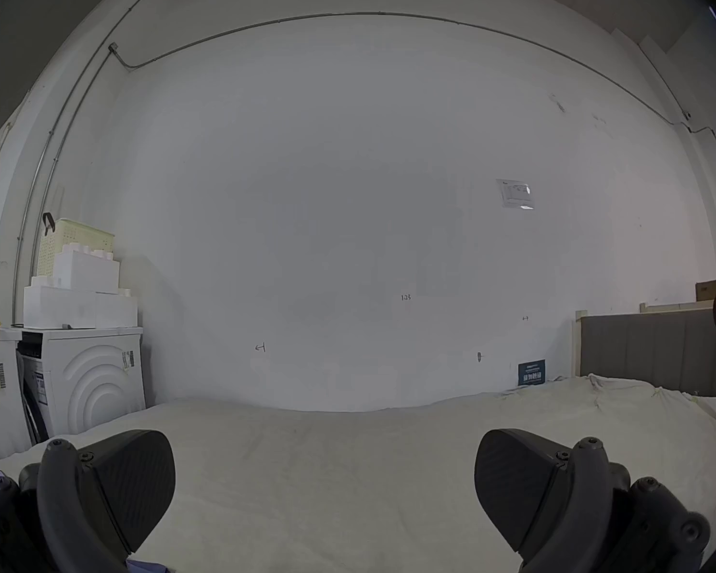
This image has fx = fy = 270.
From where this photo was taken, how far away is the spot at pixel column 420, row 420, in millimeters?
875mm
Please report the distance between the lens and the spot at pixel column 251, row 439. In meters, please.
0.691m
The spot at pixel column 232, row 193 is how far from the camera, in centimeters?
120.2cm
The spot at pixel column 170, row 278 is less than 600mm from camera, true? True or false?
False
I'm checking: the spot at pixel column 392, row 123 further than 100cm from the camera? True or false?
True
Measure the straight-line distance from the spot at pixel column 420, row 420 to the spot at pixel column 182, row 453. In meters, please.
0.768m
